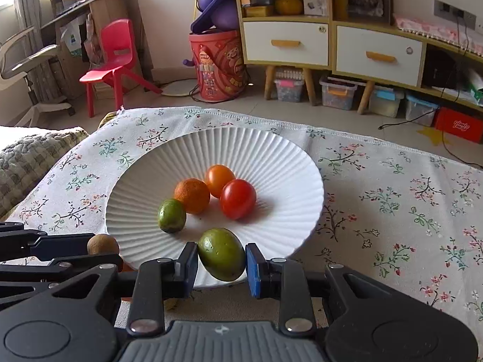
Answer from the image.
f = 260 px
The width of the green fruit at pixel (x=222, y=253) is 22 mm.
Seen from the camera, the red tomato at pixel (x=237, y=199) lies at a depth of 239 mm.
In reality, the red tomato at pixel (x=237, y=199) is 33 mm wide.
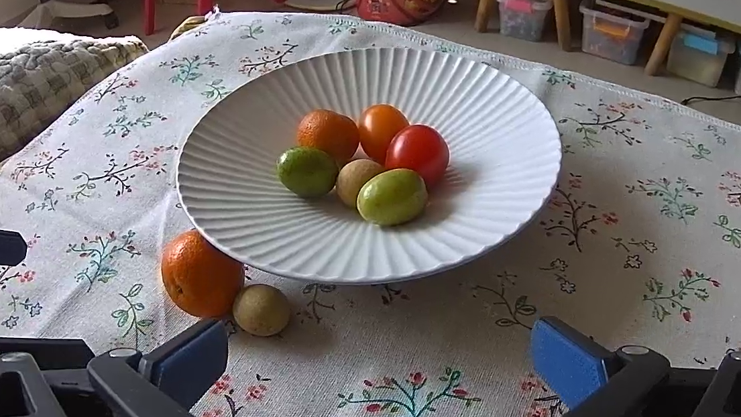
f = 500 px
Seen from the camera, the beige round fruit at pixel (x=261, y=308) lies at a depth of 214 mm.
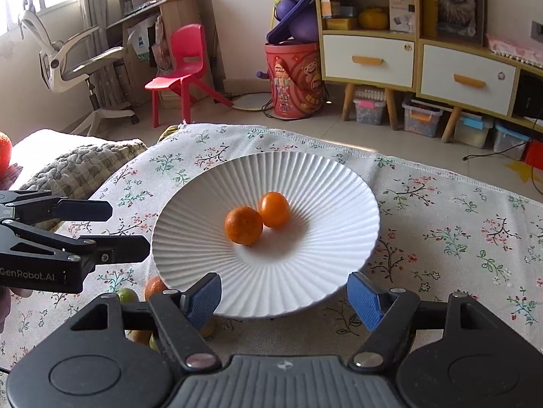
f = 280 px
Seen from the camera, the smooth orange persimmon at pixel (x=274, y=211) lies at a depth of 275 mm.
